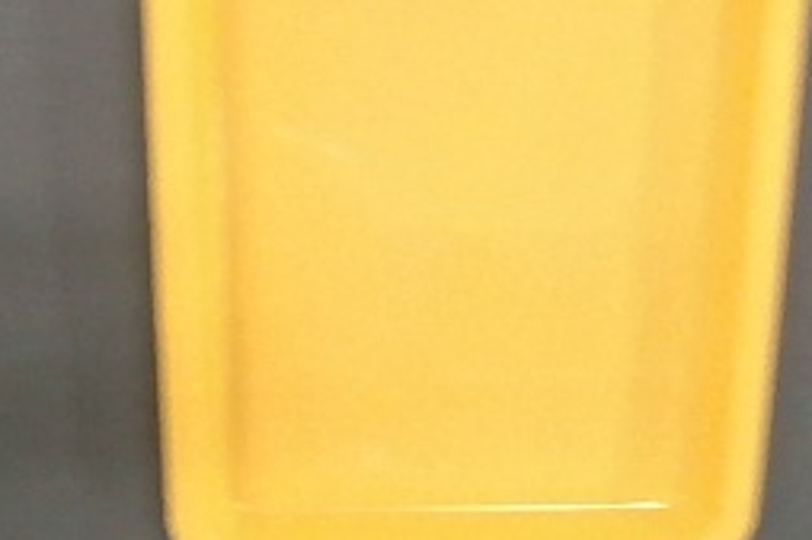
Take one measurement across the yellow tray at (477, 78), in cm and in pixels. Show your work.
True size ~ 26.6 cm
Opposite edges: (155, 212), (788, 212)
Size in the image = 788 - 155 = 633 px
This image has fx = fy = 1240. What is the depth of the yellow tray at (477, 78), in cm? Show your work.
Distance from the camera = focal length * true size / size in the image = 1240 * 26.6 / 633 = 52.1 cm
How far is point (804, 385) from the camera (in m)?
0.57
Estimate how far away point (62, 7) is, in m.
0.53
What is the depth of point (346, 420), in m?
0.58
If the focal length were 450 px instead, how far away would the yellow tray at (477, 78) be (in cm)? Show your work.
Distance from the camera = focal length * true size / size in the image = 450 * 26.6 / 633 = 18.9 cm
